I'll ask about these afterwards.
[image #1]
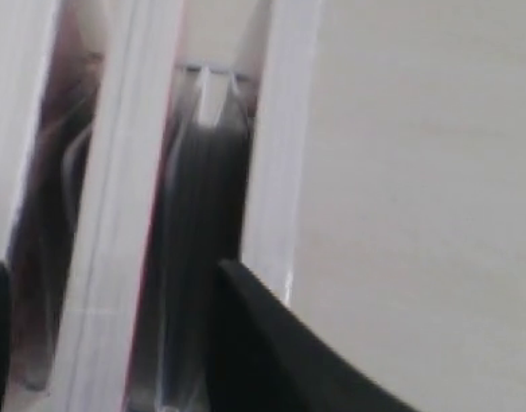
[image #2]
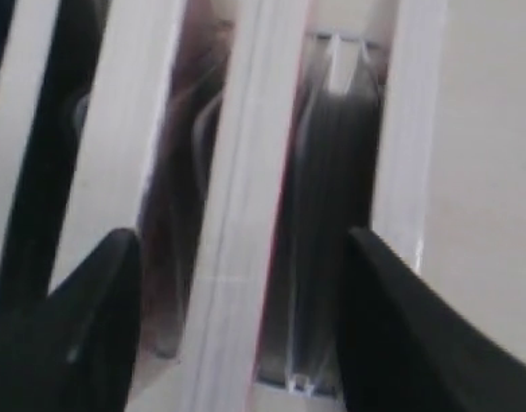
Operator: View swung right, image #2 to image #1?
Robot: yes
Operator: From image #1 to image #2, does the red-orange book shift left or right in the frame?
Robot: right
